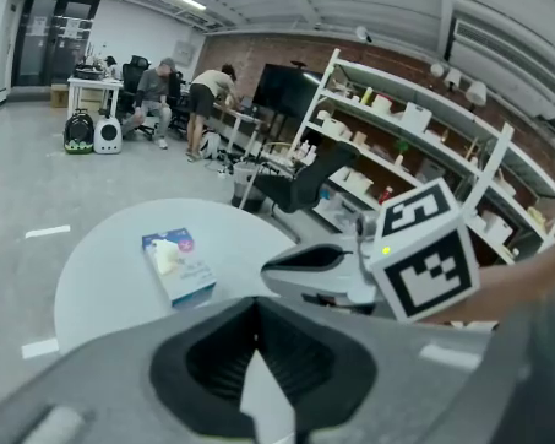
Query: the depth at the box at <177, 267>, in metres? Just the number. If something is missing from the image, reply not visible.
Result: 0.26
